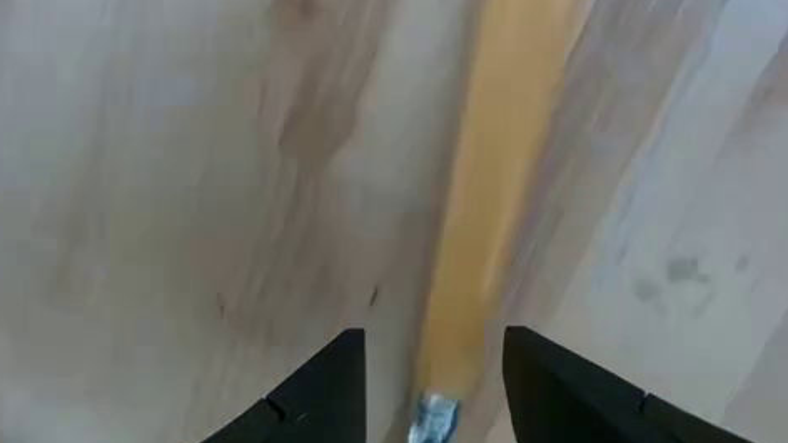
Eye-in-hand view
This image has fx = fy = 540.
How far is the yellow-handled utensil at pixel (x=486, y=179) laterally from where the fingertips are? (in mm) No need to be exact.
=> 11 mm to the right
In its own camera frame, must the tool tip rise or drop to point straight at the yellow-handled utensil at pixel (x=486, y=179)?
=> up
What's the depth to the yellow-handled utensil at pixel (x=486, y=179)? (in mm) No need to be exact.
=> about 110 mm
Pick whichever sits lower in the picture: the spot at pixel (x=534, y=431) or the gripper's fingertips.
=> the spot at pixel (x=534, y=431)
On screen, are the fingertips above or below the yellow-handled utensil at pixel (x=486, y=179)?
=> below
